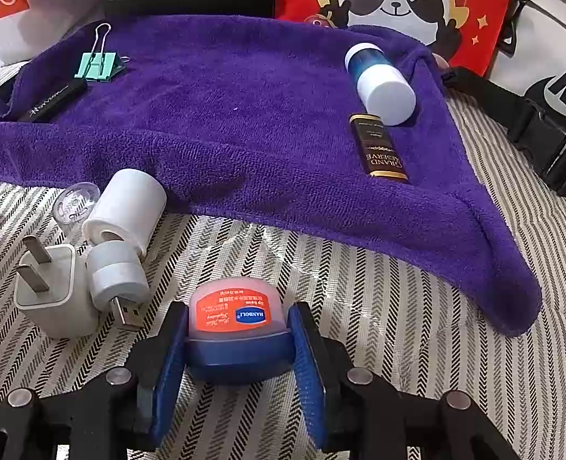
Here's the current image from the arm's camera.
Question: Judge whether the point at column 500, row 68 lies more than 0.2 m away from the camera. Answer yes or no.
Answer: yes

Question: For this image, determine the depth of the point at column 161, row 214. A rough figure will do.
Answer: about 0.14 m

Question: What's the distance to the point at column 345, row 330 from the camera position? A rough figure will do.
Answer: about 0.13 m

